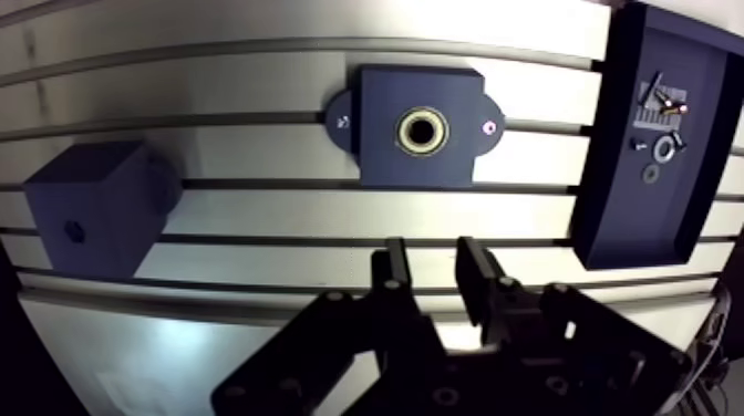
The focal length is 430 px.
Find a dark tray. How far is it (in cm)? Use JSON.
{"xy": [648, 227], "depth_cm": 31.4}
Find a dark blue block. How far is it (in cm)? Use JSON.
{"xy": [93, 210], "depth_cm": 23.1}
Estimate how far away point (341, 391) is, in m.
0.404
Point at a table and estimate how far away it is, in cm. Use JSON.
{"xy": [221, 149], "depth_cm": 28.9}
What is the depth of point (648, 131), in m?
0.267
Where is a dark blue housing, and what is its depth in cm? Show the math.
Location: (388, 155)
Edge pixels: (324, 123), (504, 130)
Size in the image = √((504 - 324)² + (130 - 123)²) = 180 px
Actual size ≈ 12.0 cm
Distance from the camera = focal length · actual size / size in the image = 430 · 12.0 / 180 = 28.7 cm
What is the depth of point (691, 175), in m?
0.286
